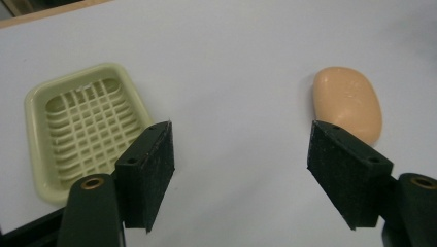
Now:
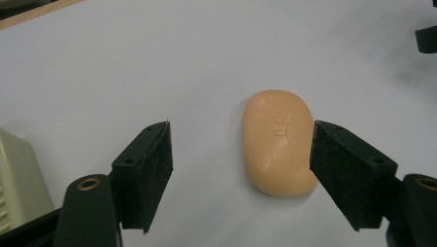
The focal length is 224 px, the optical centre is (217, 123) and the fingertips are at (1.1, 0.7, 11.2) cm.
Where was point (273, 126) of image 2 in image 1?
[343, 91]
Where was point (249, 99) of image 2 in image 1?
[319, 71]
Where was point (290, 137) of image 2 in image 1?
[358, 99]
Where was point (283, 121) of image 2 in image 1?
[352, 88]
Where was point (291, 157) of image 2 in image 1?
[361, 113]
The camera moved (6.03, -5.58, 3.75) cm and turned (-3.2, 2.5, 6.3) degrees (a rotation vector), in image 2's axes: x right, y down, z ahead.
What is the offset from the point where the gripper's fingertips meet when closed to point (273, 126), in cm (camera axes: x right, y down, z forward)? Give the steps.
Match in image 1: (343, 91)
Lens distortion: small
Without the rotation = (343, 91) rotated by (3.2, -2.5, -6.3) degrees = (327, 66)
Disparity in y = 66 - 126 = -60 px
Pixels from centre = 66 - 123 = -57 px
Depth = (focal length · move down - pixels from centre · move ahead) / disparity = (224 · (-5.58) - (-57) · 3.75) / (-60) = (-1249.92 - (-213.75)) / (-60) = -1036.17 / (-60) = 17.3 cm
Right of the camera = (x - centre x) · depth / focal length = (273 - 217) · 17.3 / 224 = 4.3 cm
Down from the camera = (y - centre y) · depth / focal length = (126 - 123) · 17.3 / 224 = 0.2 cm
From the fingertips = (right, down, depth) - fingertips = (4.3, 0.2, 17.3) - (1.1, 0.7, 11.2) = (3.2, -0.5, 6.1) cm
If I closed now, would that point be between the fingertips? no
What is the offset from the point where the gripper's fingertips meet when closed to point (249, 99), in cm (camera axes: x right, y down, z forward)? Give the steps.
Match in image 1: (319, 71)
Lens distortion: small
Without the rotation = (319, 71) rotated by (3.2, -2.5, -6.3) degrees = (302, 48)
Disparity in x = 302 - 249 = 53 px
Pixels from centre = 302 - 217 = 85 px
Depth = (focal length · move right - pixels from centre · move ahead) / disparity = (224 · 6.03 - 85 · 3.75) / 53 = (1350.72 - 318.75) / 53 = 1031.97 / 53 = 19.5 cm
Right of the camera = (x - centre x) · depth / focal length = (249 - 217) · 19.5 / 224 = 2.8 cm
Down from the camera = (y - centre y) · depth / focal length = (99 - 123) · 19.5 / 224 = -2.1 cm
From the fingertips = (right, down, depth) - fingertips = (2.8, -2.1, 19.5) - (1.1, 0.7, 11.2) = (1.7, -2.8, 8.3) cm
If I closed now, would that point be between the fingertips? no
